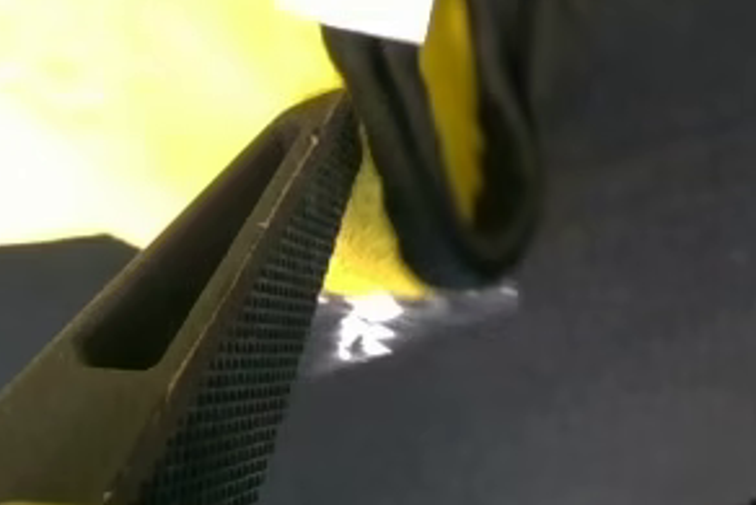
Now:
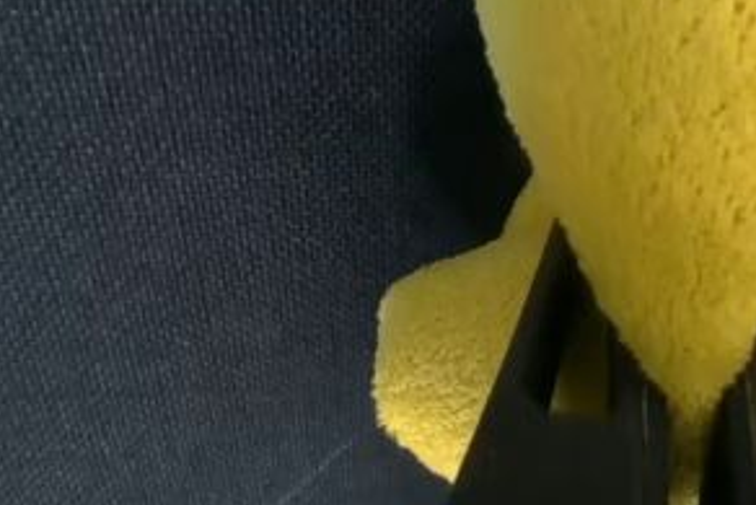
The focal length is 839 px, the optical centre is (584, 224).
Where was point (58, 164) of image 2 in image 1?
out of view
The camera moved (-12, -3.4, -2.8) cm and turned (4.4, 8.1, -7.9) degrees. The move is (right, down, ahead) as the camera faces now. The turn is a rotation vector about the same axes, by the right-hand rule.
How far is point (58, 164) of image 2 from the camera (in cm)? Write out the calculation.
In image 1: out of view, so can't triangulate
Estimated depth ≈ 12.2 cm
